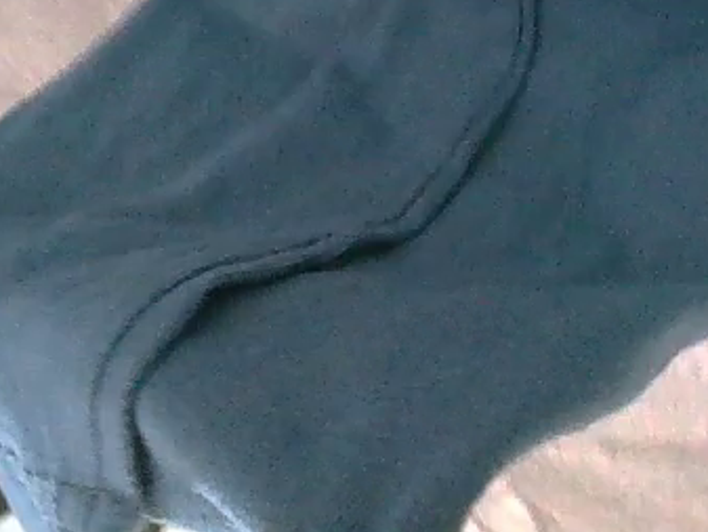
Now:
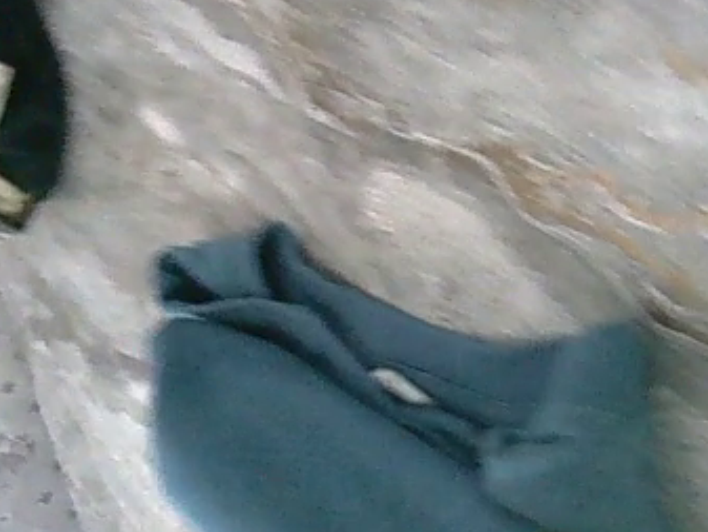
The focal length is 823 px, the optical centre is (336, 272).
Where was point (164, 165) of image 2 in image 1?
out of view
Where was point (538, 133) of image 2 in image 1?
out of view
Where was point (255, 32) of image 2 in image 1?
out of view
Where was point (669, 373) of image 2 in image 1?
out of view
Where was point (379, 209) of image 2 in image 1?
out of view
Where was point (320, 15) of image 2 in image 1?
out of view
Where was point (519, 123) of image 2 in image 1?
out of view
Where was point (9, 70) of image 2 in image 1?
out of view
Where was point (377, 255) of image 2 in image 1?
out of view
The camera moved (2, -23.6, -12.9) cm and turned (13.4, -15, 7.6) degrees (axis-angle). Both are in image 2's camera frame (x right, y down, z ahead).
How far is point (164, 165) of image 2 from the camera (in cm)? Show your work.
In image 1: out of view, so can't triangulate
Depth ~ 35.5 cm
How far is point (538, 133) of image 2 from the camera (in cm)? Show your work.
In image 1: out of view, so can't triangulate
Depth ~ 18.6 cm
